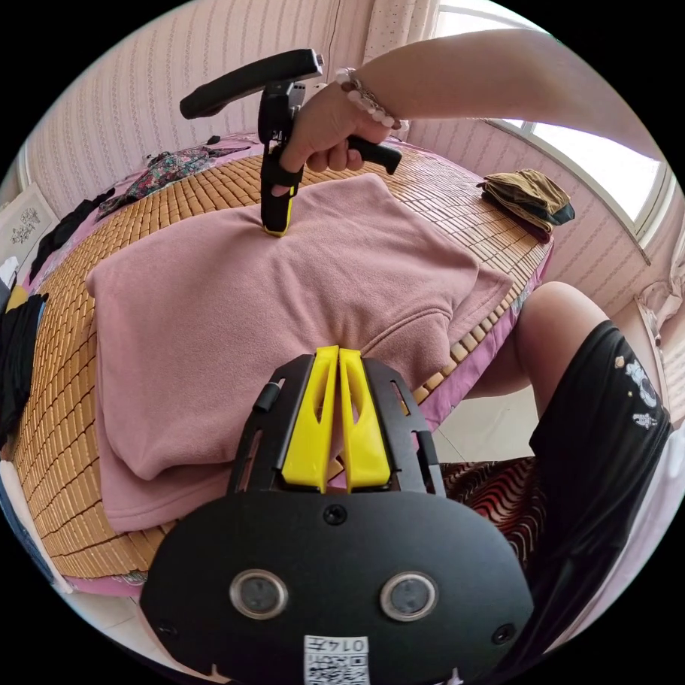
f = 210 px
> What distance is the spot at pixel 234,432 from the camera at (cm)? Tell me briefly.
Estimated at 14.9 centimetres.
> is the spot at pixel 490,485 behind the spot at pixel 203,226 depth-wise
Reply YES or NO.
YES
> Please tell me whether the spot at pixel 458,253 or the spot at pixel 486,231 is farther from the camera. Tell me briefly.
The spot at pixel 486,231, by depth.
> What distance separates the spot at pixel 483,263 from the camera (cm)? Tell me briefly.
37.0 centimetres from the camera.
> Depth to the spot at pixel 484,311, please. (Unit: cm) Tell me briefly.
Around 26.8 centimetres.
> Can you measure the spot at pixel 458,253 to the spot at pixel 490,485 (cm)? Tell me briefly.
Around 43.9 centimetres, point to point.
